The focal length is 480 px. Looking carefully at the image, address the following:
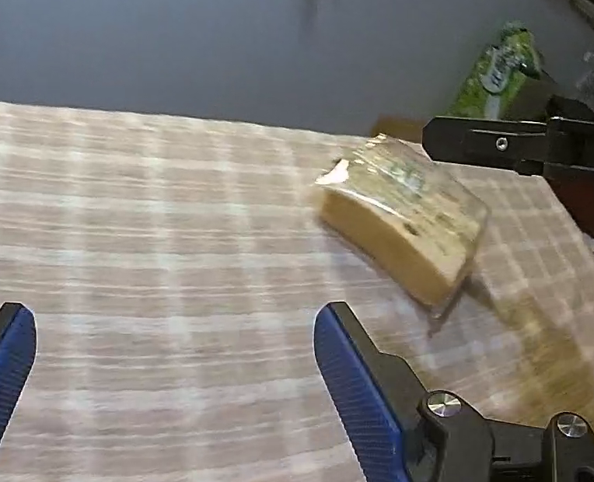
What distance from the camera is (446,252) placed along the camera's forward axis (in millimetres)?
282

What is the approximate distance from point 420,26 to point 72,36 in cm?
62.5

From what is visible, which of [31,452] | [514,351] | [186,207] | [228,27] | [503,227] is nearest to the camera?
[31,452]

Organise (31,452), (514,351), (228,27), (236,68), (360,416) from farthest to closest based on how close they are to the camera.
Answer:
1. (236,68)
2. (228,27)
3. (514,351)
4. (31,452)
5. (360,416)

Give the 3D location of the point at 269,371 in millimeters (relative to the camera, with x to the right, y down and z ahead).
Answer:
(-12, 65, 232)

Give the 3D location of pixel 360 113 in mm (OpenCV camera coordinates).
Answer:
(136, -254, 956)

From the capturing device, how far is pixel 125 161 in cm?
28.0

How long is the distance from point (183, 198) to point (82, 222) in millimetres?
65

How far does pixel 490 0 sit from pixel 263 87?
0.51 m

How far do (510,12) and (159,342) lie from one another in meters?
0.99

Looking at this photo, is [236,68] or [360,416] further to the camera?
[236,68]

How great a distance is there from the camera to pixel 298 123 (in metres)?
0.92

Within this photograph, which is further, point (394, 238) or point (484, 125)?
point (394, 238)

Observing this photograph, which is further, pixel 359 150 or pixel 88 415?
pixel 359 150

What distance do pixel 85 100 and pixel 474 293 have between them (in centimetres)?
67.0

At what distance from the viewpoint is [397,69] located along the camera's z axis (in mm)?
893

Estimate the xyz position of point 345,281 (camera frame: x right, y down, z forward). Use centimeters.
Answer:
(3.0, 2.4, 29.2)

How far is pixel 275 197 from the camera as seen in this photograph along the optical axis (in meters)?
0.31

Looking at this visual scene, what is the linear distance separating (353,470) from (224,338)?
93 millimetres

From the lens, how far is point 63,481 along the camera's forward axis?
0.512 ft

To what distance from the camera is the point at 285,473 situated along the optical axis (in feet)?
0.66

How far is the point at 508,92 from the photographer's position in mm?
876

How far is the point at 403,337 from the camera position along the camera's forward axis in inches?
11.13
